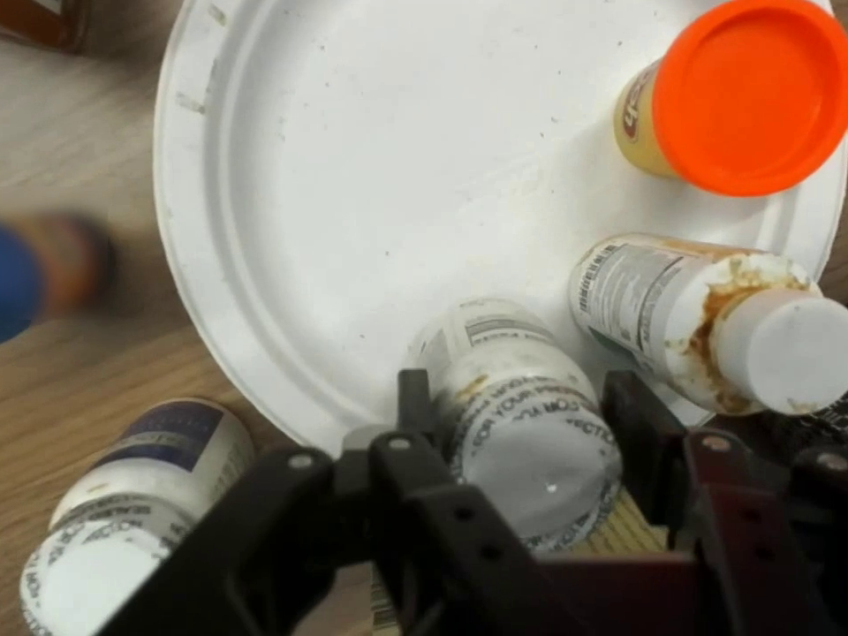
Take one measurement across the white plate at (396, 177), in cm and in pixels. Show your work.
True size ≈ 21.5 cm
Edges: (160, 226), (836, 226)
Apparent size = 836 - 160 = 676 px
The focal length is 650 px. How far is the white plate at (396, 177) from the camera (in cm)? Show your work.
Depth = focal length * true size / apparent size = 650 * 21.5 / 676 = 20.7 cm
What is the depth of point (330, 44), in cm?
20.6
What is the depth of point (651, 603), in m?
0.087
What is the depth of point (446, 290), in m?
0.226
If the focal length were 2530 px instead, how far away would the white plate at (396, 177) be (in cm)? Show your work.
Depth = focal length * true size / apparent size = 2530 * 21.5 / 676 = 80.5 cm
